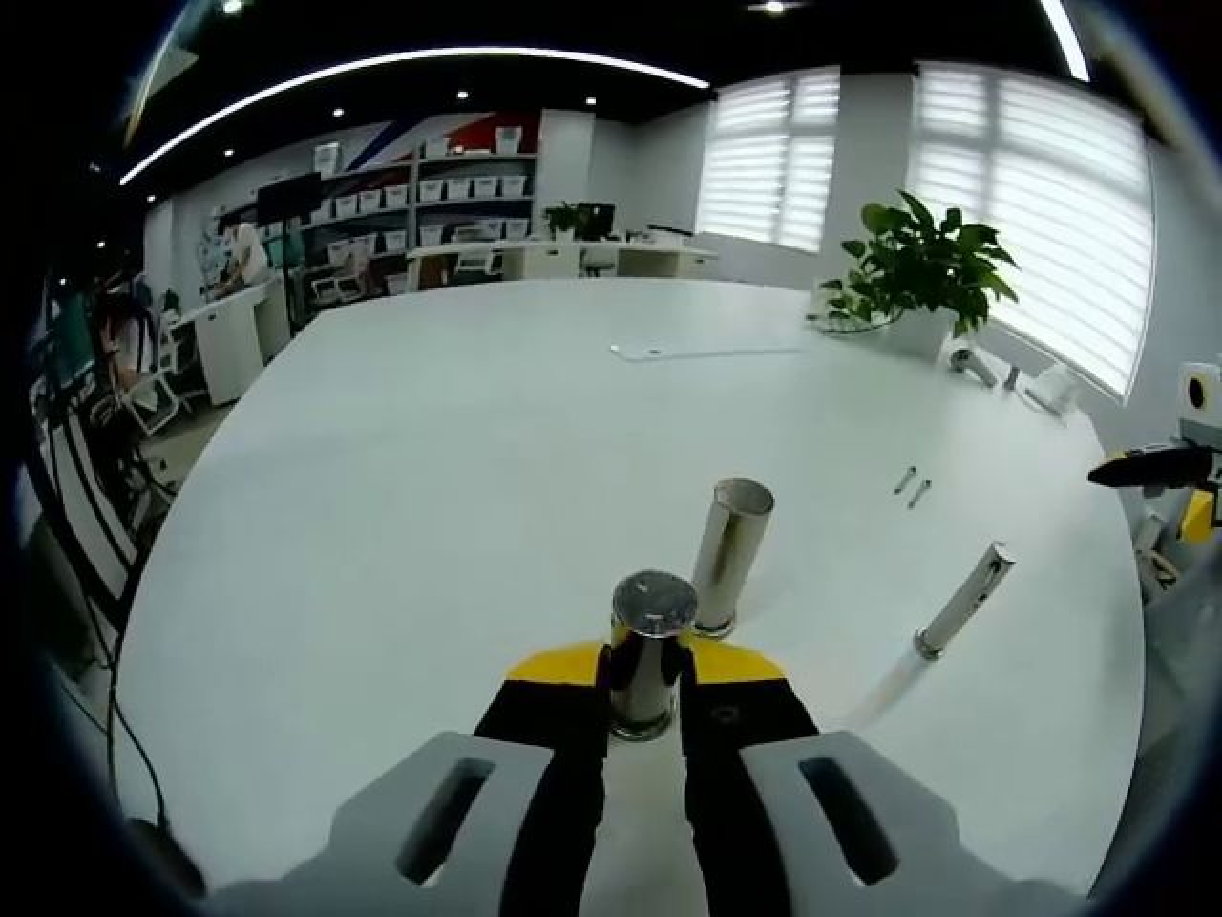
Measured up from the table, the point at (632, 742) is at 0.000m.
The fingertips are 0.025m off the table.
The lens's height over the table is 0.137m.
